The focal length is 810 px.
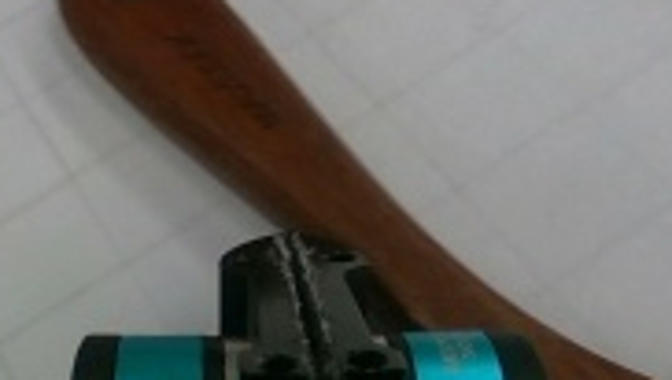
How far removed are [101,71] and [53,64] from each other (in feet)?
0.041

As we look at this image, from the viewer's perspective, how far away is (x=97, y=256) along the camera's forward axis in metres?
0.121

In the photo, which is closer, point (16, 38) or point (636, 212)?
point (636, 212)

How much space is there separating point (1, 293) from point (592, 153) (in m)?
0.091

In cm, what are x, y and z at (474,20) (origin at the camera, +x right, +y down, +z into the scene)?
(2.2, -2.7, 14.0)

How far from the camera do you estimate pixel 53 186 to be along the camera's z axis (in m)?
0.128

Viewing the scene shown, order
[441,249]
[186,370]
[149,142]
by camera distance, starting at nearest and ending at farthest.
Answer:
1. [186,370]
2. [441,249]
3. [149,142]

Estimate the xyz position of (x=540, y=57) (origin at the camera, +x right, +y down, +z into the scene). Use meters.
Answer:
(0.031, -0.020, 0.135)

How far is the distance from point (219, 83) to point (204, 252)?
0.083 ft

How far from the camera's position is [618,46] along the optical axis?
13.6 centimetres

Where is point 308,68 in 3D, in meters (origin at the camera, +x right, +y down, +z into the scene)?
(-0.005, -0.020, 0.137)

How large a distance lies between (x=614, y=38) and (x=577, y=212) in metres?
0.032

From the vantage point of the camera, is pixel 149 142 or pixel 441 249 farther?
pixel 149 142

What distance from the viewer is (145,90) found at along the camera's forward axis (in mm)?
127

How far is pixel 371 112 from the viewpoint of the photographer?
13.2 centimetres

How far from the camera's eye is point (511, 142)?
0.128m

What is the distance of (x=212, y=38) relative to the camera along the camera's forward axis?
0.398 feet

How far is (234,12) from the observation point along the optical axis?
5.20 inches

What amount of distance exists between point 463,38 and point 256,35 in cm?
3.4

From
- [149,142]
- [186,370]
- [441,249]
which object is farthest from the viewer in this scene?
[149,142]

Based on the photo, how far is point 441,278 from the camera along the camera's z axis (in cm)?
9.7
